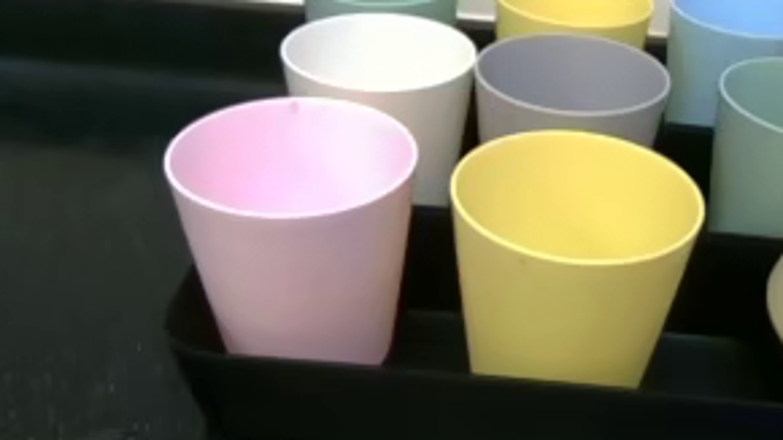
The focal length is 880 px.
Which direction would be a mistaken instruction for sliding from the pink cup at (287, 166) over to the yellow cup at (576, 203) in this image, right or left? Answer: left
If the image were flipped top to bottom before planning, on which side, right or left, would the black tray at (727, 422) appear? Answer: right
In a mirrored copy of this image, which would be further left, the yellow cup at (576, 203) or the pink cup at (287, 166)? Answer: the yellow cup
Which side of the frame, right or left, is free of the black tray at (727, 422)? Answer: left
